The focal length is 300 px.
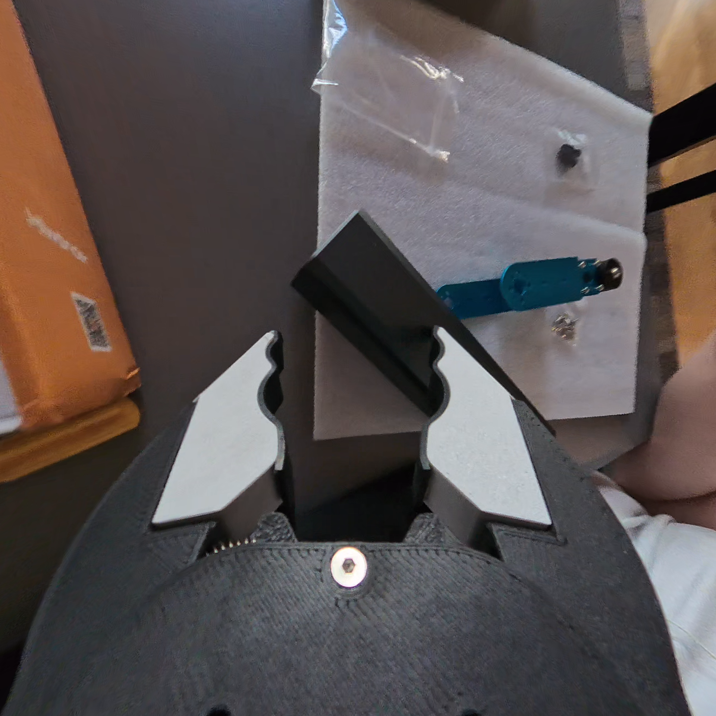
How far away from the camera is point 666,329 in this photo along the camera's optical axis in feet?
5.10

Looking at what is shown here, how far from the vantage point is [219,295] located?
16.0cm

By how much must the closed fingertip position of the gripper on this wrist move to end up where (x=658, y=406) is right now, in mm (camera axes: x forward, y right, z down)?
(150, 304, 63)

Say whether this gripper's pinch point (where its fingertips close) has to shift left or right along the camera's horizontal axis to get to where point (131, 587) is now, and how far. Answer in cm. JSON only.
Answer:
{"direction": "left", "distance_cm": 3.8}

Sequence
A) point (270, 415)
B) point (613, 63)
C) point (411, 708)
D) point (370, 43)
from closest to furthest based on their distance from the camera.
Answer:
point (411, 708)
point (270, 415)
point (370, 43)
point (613, 63)

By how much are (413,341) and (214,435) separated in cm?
10.2

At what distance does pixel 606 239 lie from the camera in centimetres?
26.5

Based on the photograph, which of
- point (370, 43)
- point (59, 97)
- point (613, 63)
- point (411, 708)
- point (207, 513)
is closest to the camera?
point (411, 708)

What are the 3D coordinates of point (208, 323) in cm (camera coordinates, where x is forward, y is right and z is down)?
(15.8, -7.9, -1.8)

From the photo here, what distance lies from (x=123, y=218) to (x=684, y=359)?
7.853ft

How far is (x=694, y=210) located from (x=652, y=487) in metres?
2.15

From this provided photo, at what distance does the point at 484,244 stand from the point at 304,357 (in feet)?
0.51

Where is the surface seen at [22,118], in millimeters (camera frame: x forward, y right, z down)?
(102, -114, -81)

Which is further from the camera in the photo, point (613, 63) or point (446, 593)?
point (613, 63)

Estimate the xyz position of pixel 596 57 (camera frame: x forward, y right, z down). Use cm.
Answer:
(25.9, 20.6, -26.0)

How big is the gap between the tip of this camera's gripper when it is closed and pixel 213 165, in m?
0.11

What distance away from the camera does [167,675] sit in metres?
0.04

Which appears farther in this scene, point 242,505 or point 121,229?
point 121,229

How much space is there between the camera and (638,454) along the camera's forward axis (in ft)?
1.07

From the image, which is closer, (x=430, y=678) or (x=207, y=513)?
(x=430, y=678)

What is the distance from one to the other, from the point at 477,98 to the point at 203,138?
187mm

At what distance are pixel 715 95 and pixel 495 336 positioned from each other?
0.65 metres

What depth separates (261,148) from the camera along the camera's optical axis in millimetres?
165

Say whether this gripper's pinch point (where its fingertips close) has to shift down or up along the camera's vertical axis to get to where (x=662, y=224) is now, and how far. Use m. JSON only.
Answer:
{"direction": "up", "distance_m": 0.651}

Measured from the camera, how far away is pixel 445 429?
8.1cm

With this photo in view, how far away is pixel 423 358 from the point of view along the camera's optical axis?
0.15 metres

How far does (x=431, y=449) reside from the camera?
2.96 inches
